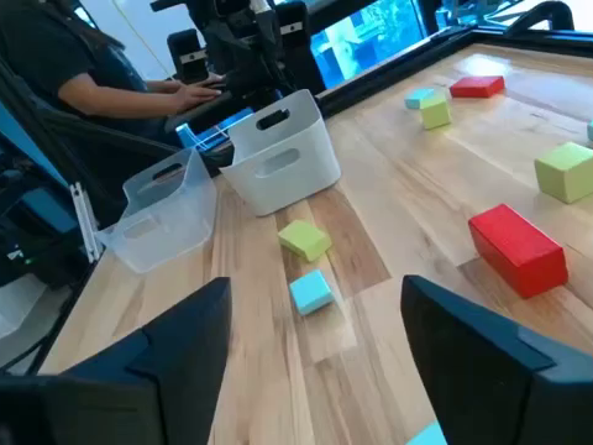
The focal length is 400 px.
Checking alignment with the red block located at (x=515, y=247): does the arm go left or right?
right
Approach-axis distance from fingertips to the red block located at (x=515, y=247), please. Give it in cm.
13.6 centimeters
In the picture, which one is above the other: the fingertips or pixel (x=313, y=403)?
the fingertips
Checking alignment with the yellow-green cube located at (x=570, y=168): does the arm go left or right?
right
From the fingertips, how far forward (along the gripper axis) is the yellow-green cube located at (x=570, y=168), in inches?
7.4 inches
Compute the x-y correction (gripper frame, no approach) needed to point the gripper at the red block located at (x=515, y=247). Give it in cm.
right 13.7 centimeters; down 4.8 centimeters
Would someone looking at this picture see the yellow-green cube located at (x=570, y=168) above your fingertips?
yes
